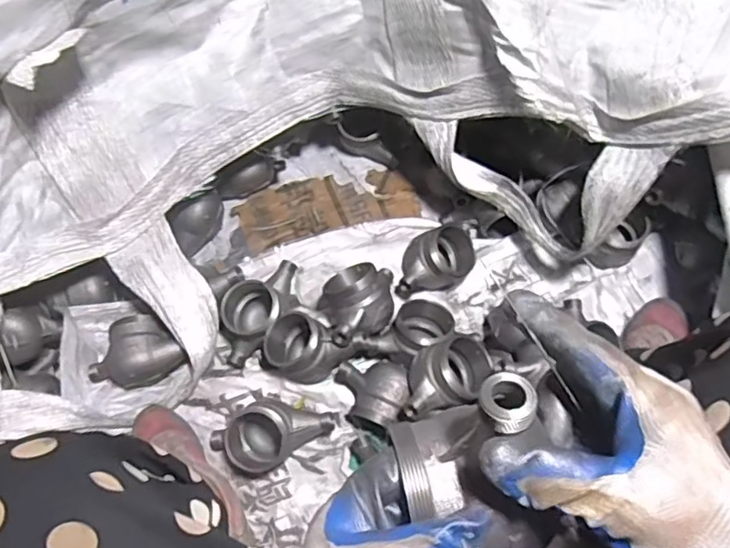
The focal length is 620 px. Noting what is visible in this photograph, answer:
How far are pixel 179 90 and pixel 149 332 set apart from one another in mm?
331

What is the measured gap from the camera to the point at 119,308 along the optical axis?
894 mm

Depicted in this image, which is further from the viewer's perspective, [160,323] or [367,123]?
[367,123]

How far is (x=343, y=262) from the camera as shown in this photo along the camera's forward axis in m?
0.929

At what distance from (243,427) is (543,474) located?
602 millimetres

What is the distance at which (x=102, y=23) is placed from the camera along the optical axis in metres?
0.709

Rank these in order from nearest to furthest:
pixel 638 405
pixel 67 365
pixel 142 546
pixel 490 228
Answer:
pixel 638 405
pixel 142 546
pixel 67 365
pixel 490 228

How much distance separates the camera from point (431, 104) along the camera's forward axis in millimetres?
833

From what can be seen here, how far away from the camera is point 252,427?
0.830 m

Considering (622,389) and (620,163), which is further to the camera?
(620,163)

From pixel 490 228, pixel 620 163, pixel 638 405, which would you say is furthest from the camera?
pixel 490 228

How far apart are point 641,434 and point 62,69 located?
0.753 m

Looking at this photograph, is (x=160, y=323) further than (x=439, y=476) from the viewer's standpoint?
Yes

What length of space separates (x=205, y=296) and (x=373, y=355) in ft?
0.793

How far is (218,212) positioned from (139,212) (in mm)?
150

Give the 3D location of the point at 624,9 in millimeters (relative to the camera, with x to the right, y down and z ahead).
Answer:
(305, -311, 727)

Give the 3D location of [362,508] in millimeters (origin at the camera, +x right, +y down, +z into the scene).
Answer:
(-1, 114, 299)

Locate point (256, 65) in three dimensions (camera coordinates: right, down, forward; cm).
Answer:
(-15.0, -28.9, 85.5)

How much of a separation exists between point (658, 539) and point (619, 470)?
29 millimetres

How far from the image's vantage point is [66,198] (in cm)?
79.1

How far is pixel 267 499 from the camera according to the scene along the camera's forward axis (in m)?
0.790

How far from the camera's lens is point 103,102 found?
78.6 centimetres

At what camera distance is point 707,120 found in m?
0.668
